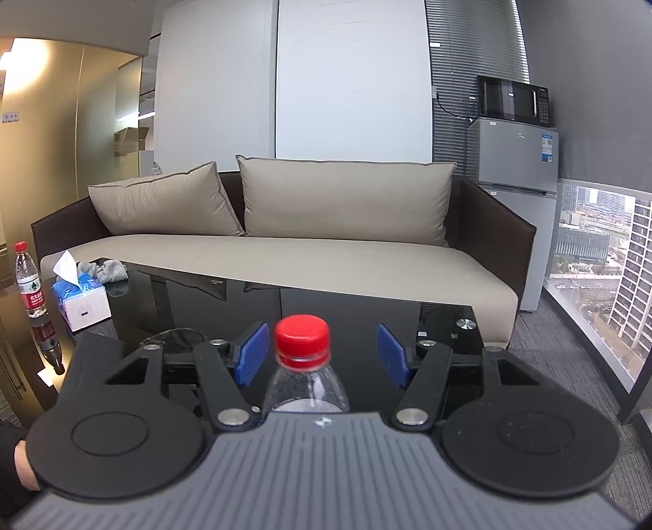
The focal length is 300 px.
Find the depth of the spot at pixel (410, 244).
1.30 m.
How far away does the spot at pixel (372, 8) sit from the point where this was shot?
1.44 m.
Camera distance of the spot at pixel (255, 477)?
0.04 m.
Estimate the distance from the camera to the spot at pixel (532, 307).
1.54 m.
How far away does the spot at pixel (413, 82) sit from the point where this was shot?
1.53 m.
